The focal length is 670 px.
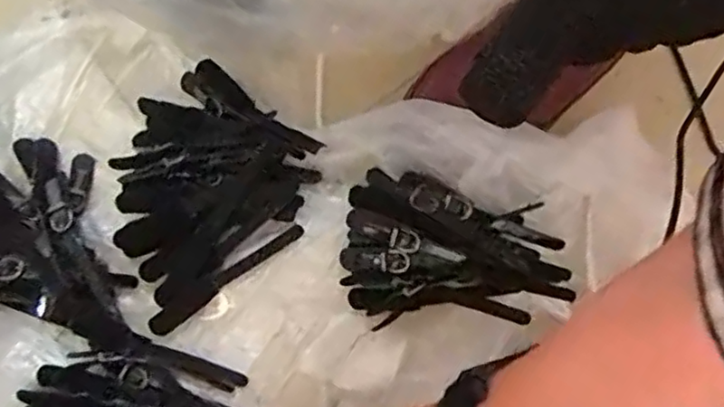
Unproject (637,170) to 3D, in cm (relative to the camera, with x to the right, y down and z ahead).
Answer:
(19.5, -2.3, 46.8)

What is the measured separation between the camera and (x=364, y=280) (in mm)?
498

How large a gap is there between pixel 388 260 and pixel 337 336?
7.4 centimetres

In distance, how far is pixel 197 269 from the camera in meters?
0.51

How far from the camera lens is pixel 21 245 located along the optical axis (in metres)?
0.49

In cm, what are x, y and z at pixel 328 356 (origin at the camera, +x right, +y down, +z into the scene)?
(-2.5, 11.6, 50.6)

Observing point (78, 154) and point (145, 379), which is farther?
point (78, 154)

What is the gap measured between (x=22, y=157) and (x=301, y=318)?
25.3cm

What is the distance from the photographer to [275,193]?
512 mm

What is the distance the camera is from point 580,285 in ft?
1.64

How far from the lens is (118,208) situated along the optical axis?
1.667ft

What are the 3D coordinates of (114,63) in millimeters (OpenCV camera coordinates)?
(-206, -116, 556)

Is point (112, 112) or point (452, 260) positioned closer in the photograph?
point (452, 260)

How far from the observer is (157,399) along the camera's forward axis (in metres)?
0.49

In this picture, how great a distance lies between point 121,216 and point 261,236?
10.7 centimetres

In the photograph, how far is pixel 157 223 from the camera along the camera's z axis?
19.95 inches

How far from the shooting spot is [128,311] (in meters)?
0.51

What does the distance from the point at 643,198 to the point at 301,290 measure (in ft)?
0.85

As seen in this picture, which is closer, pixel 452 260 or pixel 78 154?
pixel 452 260

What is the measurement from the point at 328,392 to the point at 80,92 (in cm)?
31.7

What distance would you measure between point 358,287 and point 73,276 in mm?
215
